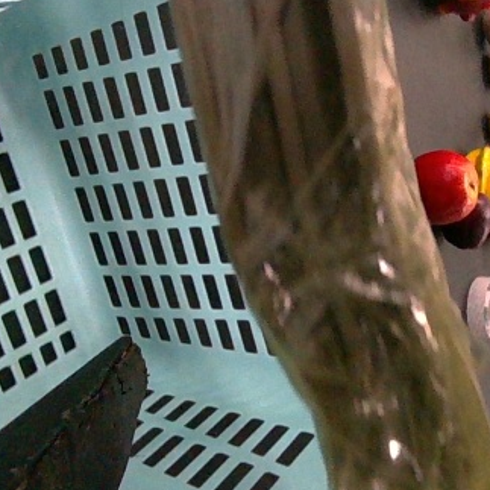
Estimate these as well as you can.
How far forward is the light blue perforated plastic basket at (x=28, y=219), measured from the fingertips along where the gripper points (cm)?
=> 23.4 cm more.
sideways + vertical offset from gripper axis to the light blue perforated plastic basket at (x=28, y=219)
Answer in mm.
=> Shift 182 mm left and 98 mm down.
